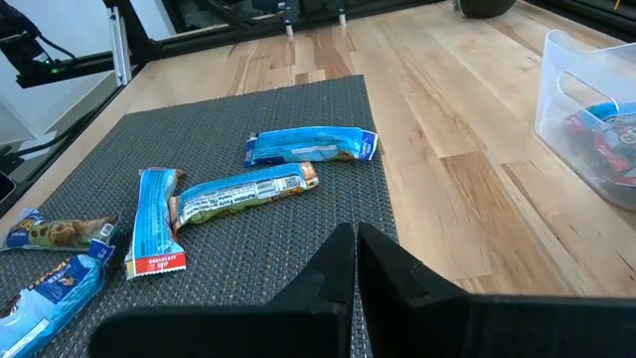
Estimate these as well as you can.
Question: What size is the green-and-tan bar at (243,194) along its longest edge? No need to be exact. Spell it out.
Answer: twelve centimetres

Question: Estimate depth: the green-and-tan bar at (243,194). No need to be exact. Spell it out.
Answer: twenty-seven centimetres

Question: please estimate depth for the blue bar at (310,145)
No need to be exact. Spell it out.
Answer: thirty centimetres

